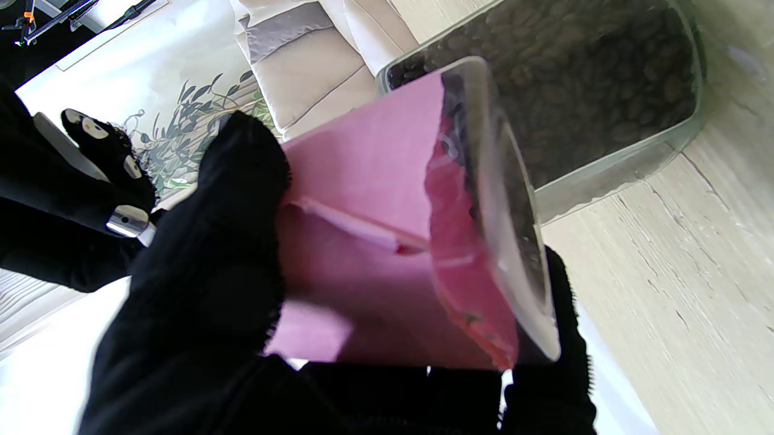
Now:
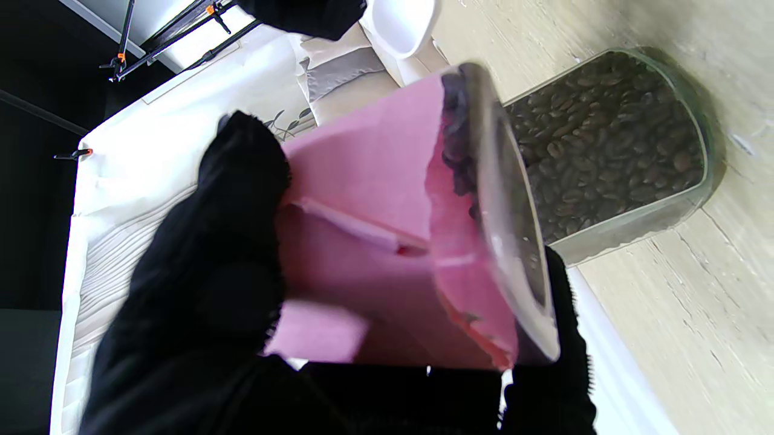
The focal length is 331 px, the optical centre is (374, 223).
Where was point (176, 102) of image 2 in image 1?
[97, 67]
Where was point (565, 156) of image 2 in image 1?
[533, 84]
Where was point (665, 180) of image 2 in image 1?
[652, 114]
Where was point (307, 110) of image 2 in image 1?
[248, 73]
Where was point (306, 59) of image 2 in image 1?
[246, 16]
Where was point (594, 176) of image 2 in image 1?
[568, 110]
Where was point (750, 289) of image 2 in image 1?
[731, 242]
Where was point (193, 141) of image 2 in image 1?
[120, 109]
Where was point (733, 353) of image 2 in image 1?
[702, 313]
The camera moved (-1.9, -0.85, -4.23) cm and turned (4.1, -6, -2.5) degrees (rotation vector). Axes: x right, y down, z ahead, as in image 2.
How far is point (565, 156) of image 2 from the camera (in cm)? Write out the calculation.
Match in image 1: (533, 84)
Lens distortion: small
Corrected for the turn = (533, 84) rotated by (-4.1, 6, 2.5) degrees = (579, 112)
Shift in y = 112 - 156 = -44 px
Pixels from centre = 112 - 223 = -111 px
Depth = (focal length * move down - pixels from centre * move ahead) / shift = (331 * (-0.85) - (-111) * (-4.23)) / (-44) = (-281.35 - 469.53) / (-44) = -750.88 / (-44) = 17.1 cm
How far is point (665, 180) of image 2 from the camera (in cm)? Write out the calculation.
Match in image 1: (652, 114)
Lens distortion: small
Corrected for the turn = (652, 114) rotated by (-4.1, 6, 2.5) degrees = (715, 144)
Shift in x = 715 - 665 = 50 px
Pixels from centre = 715 - 374 = 341 px
Depth = (focal length * move right - pixels from centre * move ahead) / shift = (331 * (-1.9) - 341 * (-4.23)) / 50 = (-628.9 - (-1442.43)) / 50 = 813.53 / 50 = 16.3 cm
